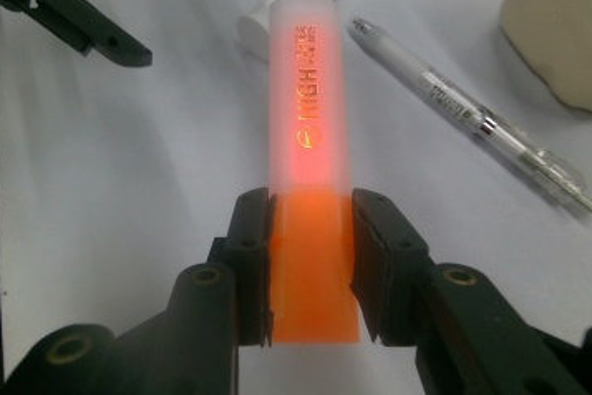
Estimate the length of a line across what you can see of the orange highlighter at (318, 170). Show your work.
Real size ≈ 1.9 cm
Opposite edges: (271, 170), (347, 170)
Apparent size = 347 - 271 = 76 px
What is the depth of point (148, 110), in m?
0.20
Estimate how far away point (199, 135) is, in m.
0.19
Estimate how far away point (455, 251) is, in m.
0.15
